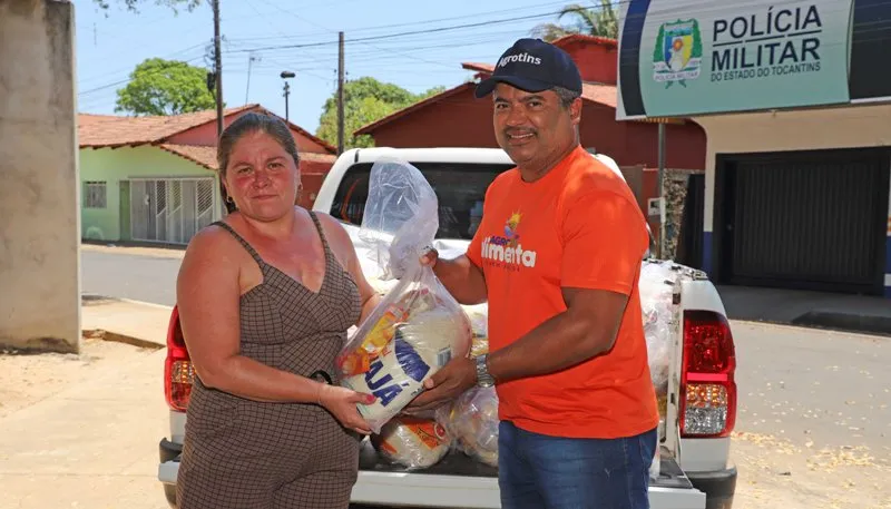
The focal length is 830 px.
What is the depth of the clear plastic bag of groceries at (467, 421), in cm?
287.7
